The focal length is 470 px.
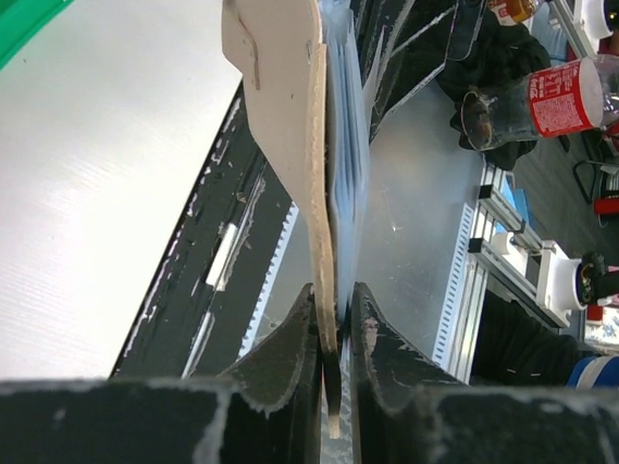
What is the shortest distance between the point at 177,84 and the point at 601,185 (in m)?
4.55

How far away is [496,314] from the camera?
1084 millimetres

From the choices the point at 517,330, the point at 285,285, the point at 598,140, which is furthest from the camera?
the point at 598,140

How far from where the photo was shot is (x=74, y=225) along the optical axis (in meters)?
0.41

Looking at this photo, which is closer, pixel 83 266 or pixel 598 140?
pixel 83 266

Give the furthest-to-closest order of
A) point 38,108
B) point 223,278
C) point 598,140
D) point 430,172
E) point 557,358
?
point 598,140, point 557,358, point 430,172, point 223,278, point 38,108

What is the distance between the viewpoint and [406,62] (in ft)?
0.62

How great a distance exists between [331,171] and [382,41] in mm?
61

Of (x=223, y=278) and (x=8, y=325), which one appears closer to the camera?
(x=8, y=325)

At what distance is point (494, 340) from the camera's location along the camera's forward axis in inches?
41.77

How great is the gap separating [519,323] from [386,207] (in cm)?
60.7

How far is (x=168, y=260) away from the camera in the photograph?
0.46m

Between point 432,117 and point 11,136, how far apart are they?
23.98 inches

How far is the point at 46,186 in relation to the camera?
401mm

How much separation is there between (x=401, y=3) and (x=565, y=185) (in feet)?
12.79

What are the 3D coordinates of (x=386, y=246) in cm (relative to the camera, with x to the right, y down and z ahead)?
(11.4, 2.1, 68.3)

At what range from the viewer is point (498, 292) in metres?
0.96

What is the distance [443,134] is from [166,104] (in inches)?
19.66

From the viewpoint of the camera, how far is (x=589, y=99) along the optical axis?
0.65 meters

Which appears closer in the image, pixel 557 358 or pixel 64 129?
pixel 64 129

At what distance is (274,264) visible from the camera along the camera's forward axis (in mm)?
544

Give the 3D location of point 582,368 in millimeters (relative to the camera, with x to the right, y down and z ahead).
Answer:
(558, 281, 920)

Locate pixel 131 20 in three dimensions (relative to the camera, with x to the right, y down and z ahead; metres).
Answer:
(-0.168, -0.201, 0.456)
